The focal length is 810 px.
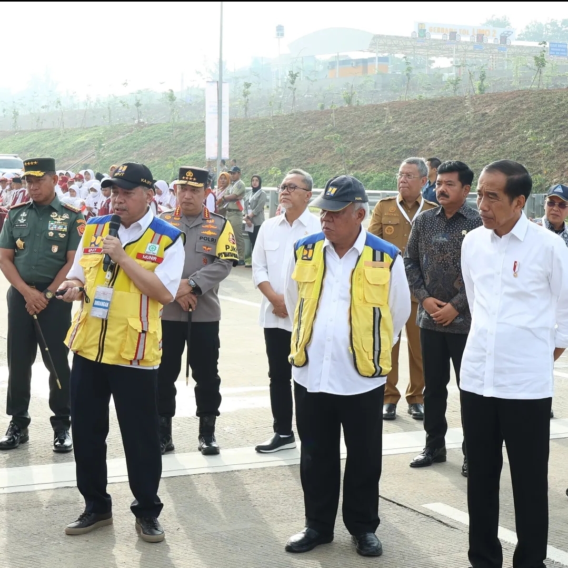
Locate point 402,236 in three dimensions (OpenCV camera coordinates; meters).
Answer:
(1.07, -0.43, 7.27)

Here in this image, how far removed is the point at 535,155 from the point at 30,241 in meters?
29.9

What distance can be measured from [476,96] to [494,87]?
12.8 m

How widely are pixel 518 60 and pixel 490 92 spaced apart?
47.0 ft

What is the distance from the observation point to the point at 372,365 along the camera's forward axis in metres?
4.27

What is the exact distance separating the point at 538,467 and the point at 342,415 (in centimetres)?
106

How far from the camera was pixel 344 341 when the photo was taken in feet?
14.1

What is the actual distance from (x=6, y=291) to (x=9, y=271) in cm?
896

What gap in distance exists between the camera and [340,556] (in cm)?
434

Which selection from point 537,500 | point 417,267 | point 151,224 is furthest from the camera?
point 417,267

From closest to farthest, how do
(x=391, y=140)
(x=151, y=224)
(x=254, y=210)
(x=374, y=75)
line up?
(x=151, y=224) < (x=254, y=210) < (x=391, y=140) < (x=374, y=75)

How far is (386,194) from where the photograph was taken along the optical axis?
24156mm

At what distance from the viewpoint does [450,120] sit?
133ft

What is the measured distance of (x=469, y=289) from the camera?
432 cm

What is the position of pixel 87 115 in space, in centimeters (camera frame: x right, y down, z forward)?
(-1937, -1660, 7956)

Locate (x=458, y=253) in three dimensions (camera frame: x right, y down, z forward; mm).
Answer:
(1252, -221, 5812)

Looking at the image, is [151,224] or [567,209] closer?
[151,224]

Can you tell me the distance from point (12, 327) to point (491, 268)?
3790 mm

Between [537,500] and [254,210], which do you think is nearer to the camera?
[537,500]

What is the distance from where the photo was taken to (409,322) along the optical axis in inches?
281

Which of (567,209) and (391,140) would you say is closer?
(567,209)

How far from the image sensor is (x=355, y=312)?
430 cm

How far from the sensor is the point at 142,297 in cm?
446
